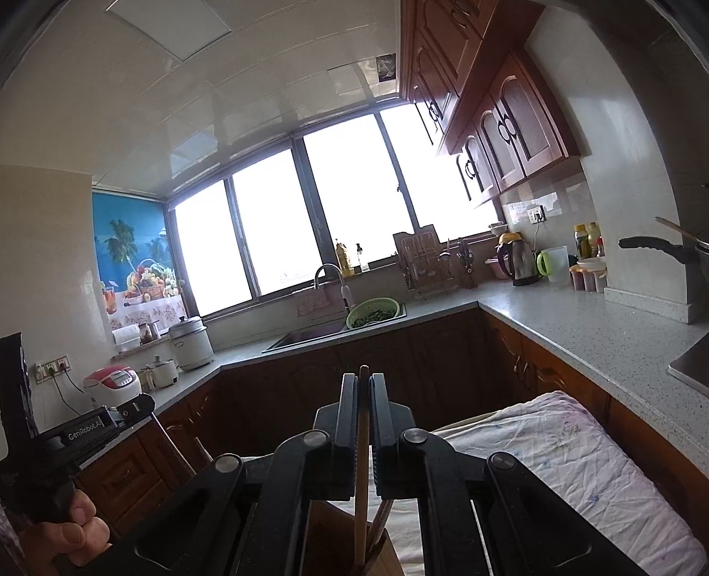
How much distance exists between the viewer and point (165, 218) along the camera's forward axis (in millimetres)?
2155

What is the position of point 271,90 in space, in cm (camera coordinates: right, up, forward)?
(-50.8, 121.8, 139.3)

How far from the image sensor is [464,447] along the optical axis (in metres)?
0.40

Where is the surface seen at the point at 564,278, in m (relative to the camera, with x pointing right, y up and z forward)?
(0.894, 0.057, 0.978)

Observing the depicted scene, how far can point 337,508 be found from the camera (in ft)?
0.60

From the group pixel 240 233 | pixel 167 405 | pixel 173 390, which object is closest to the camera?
pixel 167 405

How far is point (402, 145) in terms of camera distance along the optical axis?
6.421 ft

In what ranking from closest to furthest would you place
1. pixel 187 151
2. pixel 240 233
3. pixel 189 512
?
pixel 189 512 → pixel 187 151 → pixel 240 233

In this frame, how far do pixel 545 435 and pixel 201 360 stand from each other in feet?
5.83

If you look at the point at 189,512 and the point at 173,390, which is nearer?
the point at 189,512

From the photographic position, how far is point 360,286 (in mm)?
1839

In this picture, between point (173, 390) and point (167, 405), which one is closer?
point (167, 405)

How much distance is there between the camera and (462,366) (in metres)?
1.26

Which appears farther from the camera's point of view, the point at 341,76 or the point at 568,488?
the point at 341,76

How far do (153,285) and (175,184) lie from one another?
0.94 meters

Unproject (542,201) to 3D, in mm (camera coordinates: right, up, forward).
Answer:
(1009, 488, 1257)

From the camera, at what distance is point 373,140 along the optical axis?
198.4cm

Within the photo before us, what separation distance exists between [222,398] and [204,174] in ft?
6.19

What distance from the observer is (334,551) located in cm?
17.0

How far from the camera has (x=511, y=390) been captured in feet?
3.17

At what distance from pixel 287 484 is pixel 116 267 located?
2228 mm

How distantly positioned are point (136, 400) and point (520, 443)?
1.693ft

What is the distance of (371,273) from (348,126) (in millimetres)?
1206
